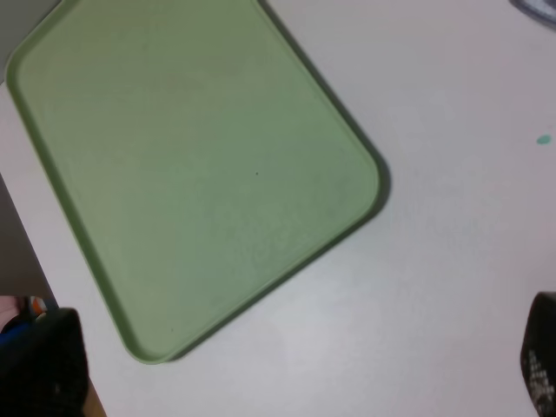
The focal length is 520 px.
Operator: Is the tray seen at x=174, y=174 inside 600mm of the manipulator's finger tips?
Robot: Yes
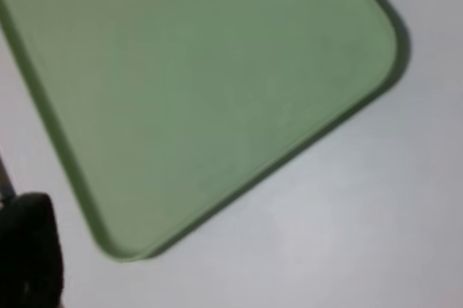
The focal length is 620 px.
Operator: Is the tray seen at x=185, y=26 inside 800mm of the manipulator's finger tips?
Robot: Yes
